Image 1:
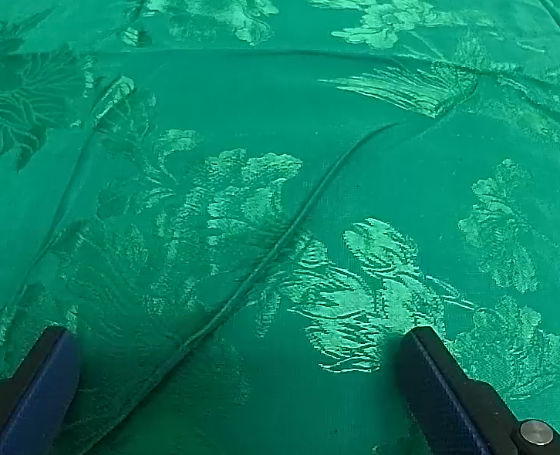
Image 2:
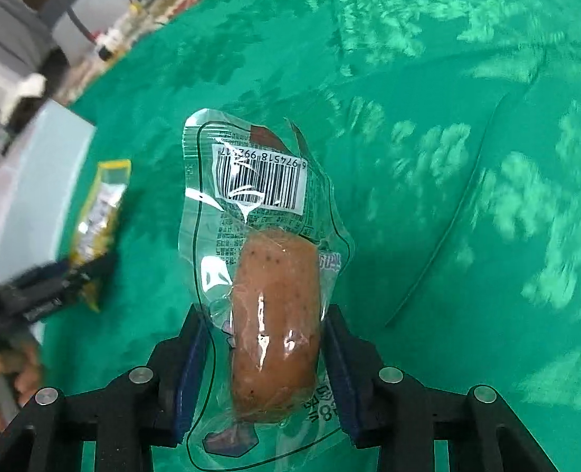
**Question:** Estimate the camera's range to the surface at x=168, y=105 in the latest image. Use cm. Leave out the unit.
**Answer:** 34.0

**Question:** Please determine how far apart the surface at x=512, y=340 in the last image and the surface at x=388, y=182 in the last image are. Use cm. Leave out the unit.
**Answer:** 10.9

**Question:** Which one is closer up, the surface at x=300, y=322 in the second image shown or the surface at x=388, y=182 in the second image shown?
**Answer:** surface at x=300, y=322 in the second image shown

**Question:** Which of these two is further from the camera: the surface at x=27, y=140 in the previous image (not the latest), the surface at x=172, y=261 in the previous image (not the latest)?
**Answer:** surface at x=27, y=140 in the previous image (not the latest)

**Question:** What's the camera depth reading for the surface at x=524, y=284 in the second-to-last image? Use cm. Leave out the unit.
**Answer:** 13.2

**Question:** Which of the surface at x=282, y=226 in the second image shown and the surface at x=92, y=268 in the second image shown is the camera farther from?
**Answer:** surface at x=92, y=268 in the second image shown

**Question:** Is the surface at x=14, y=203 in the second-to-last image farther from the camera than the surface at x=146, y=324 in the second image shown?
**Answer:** No

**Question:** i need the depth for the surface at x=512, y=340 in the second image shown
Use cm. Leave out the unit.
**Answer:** 12.0

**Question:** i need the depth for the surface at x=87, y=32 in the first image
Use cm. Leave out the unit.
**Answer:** 19.9

